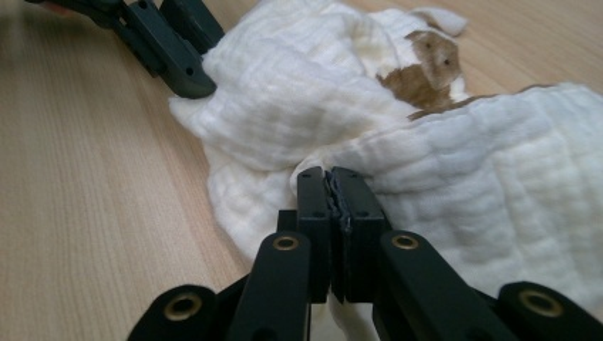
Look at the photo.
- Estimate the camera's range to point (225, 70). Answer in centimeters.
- Looks like 11.6 cm.
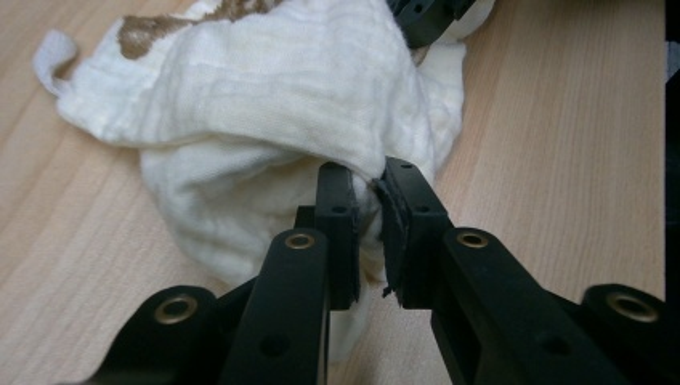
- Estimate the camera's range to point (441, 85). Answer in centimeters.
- Looks like 14.5 cm.
